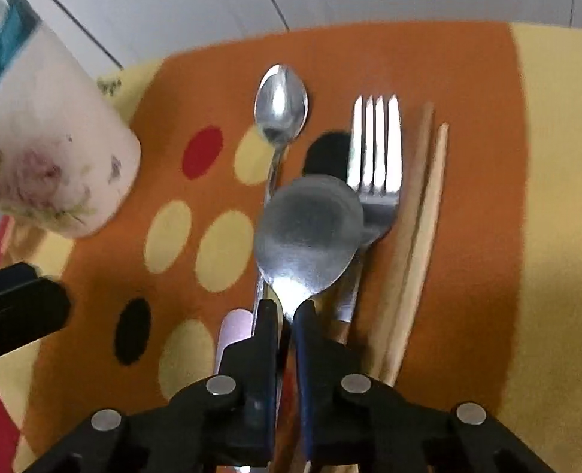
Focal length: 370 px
- Depth estimate for the steel fork @ (375, 152), please. [mm] Just the number.
= 152
- Which is more close to camera, the broad bowl @ (309, 242) or the slim steel teaspoon @ (282, 105)?
= broad bowl
- i need the depth for the spot at (167, 265)
[mm] Just the number.
= 182
- What's the z-distance of the spot at (52, 9) from the camera, in mm? Just the number.
= 546
- If I'm looking through this camera, how far away is the spot at (239, 236), in mm? Just the number.
= 171
